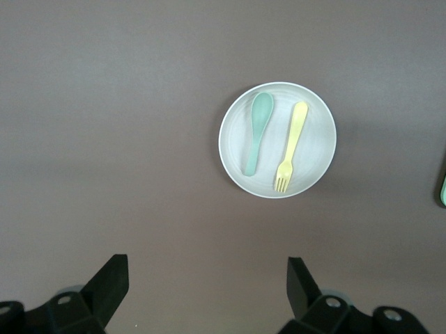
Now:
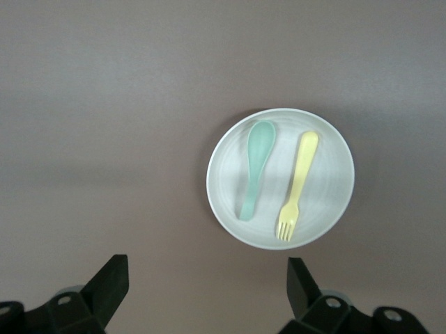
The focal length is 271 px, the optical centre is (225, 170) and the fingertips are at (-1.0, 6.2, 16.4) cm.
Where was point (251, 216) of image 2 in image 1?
[253, 173]
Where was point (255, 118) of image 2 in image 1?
[257, 90]
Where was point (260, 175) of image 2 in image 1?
[261, 138]
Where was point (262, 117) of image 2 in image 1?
[262, 90]
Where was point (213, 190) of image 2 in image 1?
[224, 150]
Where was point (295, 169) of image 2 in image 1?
[289, 133]
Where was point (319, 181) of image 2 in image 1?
[309, 143]
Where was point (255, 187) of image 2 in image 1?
[257, 148]
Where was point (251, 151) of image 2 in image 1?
[254, 118]
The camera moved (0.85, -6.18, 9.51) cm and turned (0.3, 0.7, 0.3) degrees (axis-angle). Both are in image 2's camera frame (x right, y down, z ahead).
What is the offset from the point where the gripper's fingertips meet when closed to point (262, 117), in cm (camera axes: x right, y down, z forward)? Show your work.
Match in image 1: (262, 90)
Lens distortion: small
Without the rotation = (262, 90) rotated by (-0.3, -0.7, -0.3) degrees = (258, 91)
Disparity in y = 91 − 117 = -26 px
Pixels from centre = 91 − 170 = -79 px
Depth = (focal length × move down − pixels from centre × move ahead) / disparity = (271 × (-6.18) − (-79) × 9.51) / (-26) = (-1674.78 − (-751.29)) / (-26) = -923.49 / (-26) = 35.5 cm
Right of the camera = (x − centre x) × depth / focal length = (262 − 225) × 35.5 / 271 = 4.8 cm
Down from the camera = (y − centre y) × depth / focal length = (117 − 170) × 35.5 / 271 = -6.9 cm
Offset = (right, down, depth) − fingertips = (4.8, -6.9, 35.5) − (-1.0, 6.2, 16.4) = (5.8, -13.1, 19.1) cm
Between the fingers? no
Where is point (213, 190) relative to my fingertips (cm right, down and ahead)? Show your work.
Match in image 1: (224, 150)
Lens distortion: small
Without the rotation = (224, 150) rotated by (-0.3, -0.7, -0.3) degrees = (221, 151)
Disparity in y = 151 − 190 = -39 px
Pixels from centre = 151 − 170 = -19 px
Depth = (focal length × move down − pixels from centre × move ahead) / disparity = (271 × (-6.18) − (-19) × 9.51) / (-39) = (-1674.78 − (-180.69)) / (-39) = -1494.09 / (-39) = 38.3 cm
Right of the camera = (x − centre x) × depth / focal length = (213 − 225) × 38.3 / 271 = -1.7 cm
Down from the camera = (y − centre y) × depth / focal length = (190 − 170) × 38.3 / 271 = 2.8 cm
Offset = (right, down, depth) − fingertips = (-1.7, 2.8, 38.3) − (-1.0, 6.2, 16.4) = (-0.7, -3.4, 21.9) cm
Between the fingers? no
